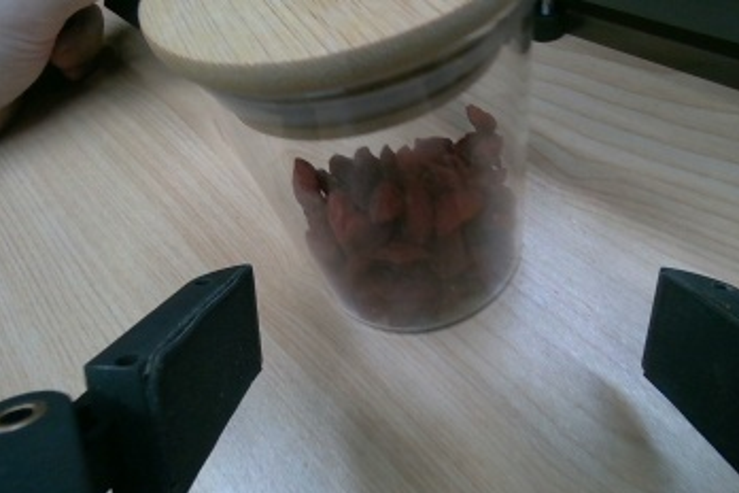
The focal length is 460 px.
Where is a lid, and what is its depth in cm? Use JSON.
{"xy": [287, 58], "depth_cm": 5.8}
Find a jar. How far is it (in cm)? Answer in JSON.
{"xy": [372, 90], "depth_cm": 6.3}
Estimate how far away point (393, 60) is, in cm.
5.9
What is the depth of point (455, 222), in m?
0.097
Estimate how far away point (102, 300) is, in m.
0.156
